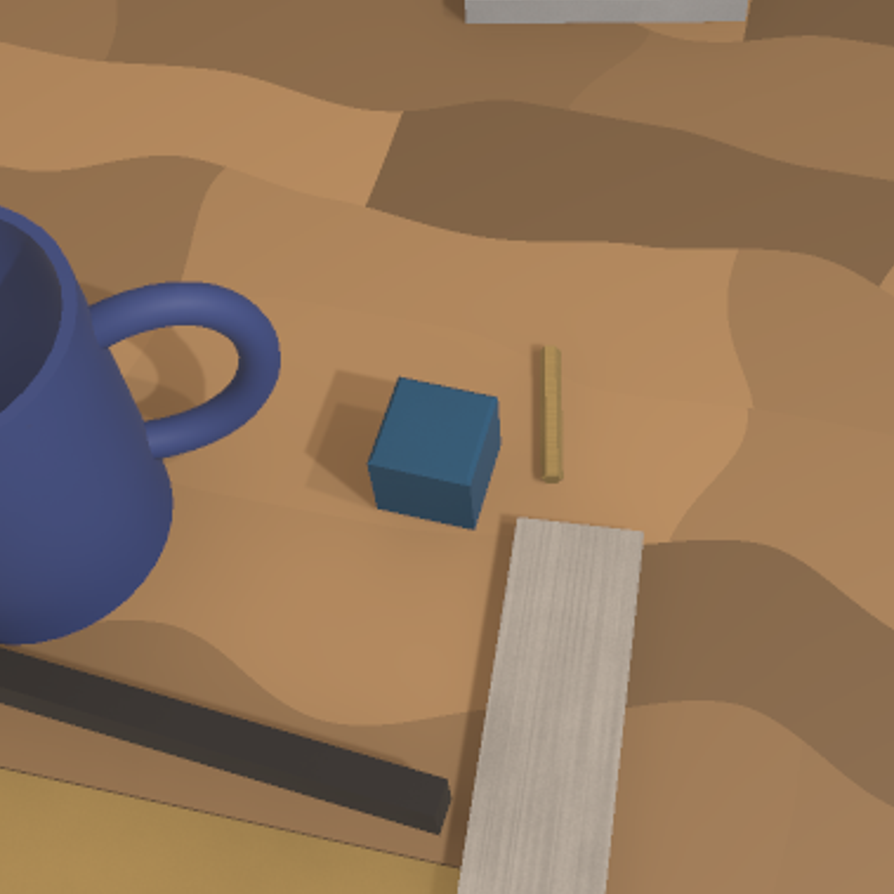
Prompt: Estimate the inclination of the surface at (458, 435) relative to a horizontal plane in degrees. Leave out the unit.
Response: 0

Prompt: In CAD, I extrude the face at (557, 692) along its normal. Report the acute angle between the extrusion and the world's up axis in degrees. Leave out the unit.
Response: 0

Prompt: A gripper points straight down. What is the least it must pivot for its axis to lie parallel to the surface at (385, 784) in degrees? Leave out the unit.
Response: 90

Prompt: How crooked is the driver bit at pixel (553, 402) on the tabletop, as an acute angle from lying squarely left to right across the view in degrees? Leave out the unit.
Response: 89

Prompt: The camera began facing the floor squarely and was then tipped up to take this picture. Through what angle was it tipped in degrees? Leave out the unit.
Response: 30

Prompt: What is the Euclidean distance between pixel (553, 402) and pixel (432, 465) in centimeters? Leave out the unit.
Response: 4.7

